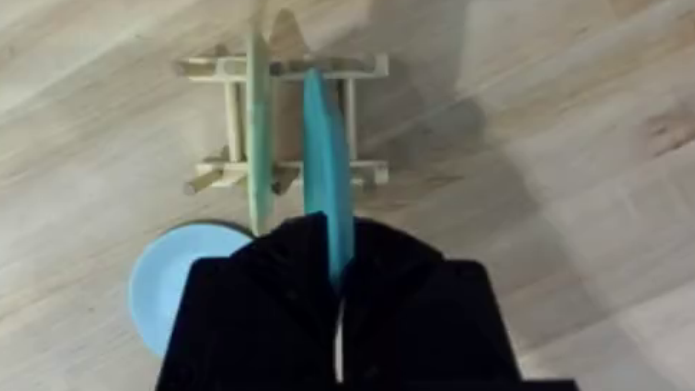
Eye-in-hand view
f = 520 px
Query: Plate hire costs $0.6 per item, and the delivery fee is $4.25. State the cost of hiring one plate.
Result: Hiring one plate costs $0.6.
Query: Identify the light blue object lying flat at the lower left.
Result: It looks like a light blue plate.
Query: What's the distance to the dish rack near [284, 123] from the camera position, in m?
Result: 0.346 m
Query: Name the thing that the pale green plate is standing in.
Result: a wooden rack
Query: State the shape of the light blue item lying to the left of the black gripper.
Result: round
